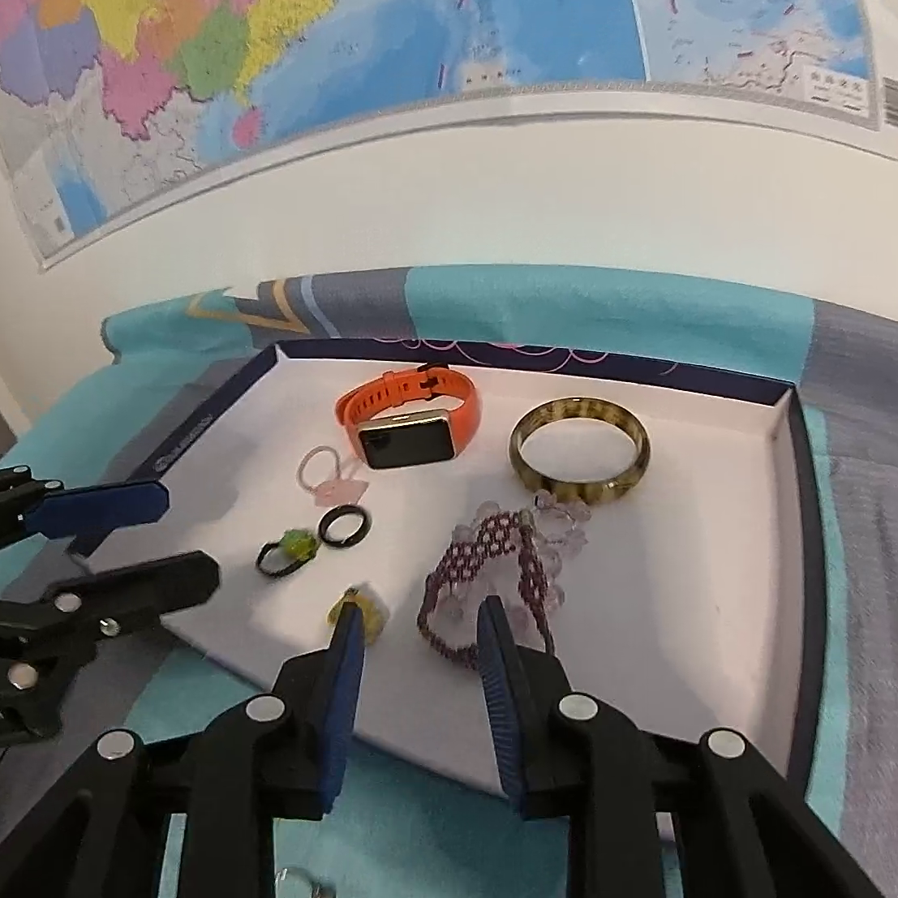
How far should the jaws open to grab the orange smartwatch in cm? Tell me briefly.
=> The breadth of the orange smartwatch is about 6.3 centimeters.
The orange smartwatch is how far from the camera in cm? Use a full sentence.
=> The camera is separated from the orange smartwatch by 21.7 centimeters.
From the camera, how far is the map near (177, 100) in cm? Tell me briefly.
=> The camera depth at the map near (177, 100) is 27.8 centimeters.
